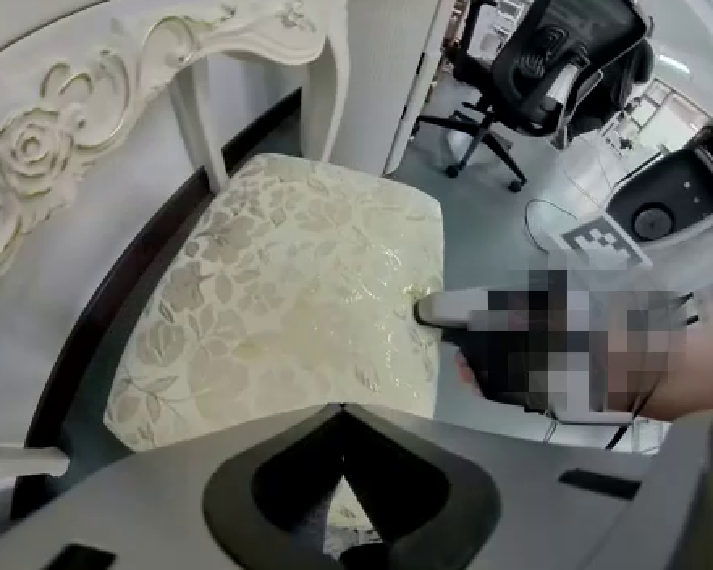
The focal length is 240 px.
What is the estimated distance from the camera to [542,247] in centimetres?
97.8

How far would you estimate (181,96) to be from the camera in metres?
0.422

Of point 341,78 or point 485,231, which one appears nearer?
point 341,78

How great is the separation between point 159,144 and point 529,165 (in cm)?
191.2

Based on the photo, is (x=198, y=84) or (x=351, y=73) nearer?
(x=198, y=84)

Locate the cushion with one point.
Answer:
[295, 299]

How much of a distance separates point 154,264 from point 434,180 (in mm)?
1085

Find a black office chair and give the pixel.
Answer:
(561,33)

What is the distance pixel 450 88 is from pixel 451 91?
0.084 metres

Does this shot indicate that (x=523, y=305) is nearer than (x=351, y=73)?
Yes

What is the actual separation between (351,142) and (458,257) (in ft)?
1.727

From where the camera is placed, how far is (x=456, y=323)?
7.59 inches

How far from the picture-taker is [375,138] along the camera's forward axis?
2.361 feet

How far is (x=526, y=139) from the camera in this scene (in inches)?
62.95

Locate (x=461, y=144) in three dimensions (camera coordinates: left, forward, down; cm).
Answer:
(-59.9, 122.9, -79.3)

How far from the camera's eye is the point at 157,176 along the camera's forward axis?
49.7 cm

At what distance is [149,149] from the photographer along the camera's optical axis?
0.433 m

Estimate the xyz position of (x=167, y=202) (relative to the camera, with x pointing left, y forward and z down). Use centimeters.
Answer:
(53.1, 56.3, -23.8)

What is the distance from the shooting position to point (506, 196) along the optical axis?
1.088m
